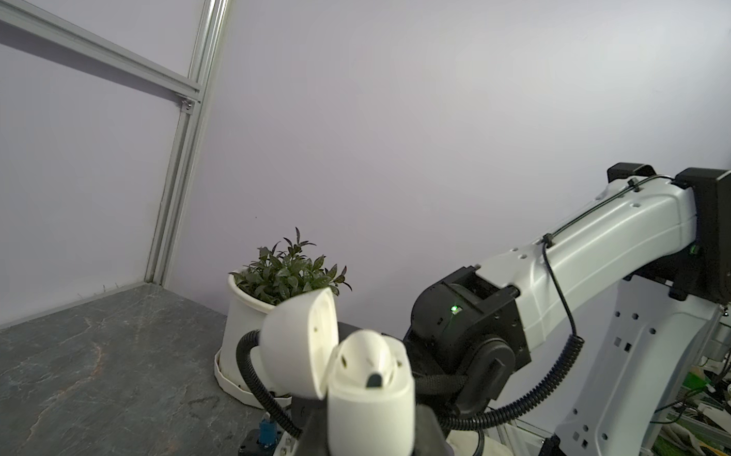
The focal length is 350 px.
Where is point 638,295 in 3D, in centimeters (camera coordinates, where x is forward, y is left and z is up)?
(34.7, -27.1, -6.4)

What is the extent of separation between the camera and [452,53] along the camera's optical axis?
2.177 ft

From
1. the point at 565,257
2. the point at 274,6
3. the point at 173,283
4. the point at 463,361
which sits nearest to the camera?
the point at 463,361

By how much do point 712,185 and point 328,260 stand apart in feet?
1.915

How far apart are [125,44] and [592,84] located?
794 mm

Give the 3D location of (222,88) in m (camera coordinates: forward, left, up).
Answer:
(0.730, 0.299, 0.273)

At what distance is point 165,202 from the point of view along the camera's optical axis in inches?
29.31

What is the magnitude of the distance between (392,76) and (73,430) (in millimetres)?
682

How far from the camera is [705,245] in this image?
30.1cm

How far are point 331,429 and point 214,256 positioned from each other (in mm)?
766

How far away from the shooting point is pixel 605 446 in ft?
1.128

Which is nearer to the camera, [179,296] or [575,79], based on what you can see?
[575,79]

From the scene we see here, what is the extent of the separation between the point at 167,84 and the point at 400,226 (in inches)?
19.56

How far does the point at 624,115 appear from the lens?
0.628 m

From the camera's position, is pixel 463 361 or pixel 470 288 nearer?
pixel 463 361

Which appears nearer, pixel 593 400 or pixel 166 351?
pixel 593 400

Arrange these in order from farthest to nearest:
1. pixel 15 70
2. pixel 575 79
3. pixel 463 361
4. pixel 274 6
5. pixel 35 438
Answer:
pixel 274 6 → pixel 575 79 → pixel 15 70 → pixel 35 438 → pixel 463 361

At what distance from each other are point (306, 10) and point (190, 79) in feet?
0.871

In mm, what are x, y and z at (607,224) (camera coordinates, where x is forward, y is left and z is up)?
(285, -197, 3)

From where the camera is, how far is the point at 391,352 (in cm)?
8.2

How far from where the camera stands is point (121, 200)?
64.0cm

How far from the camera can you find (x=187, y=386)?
484 millimetres

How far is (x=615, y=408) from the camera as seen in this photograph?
344mm
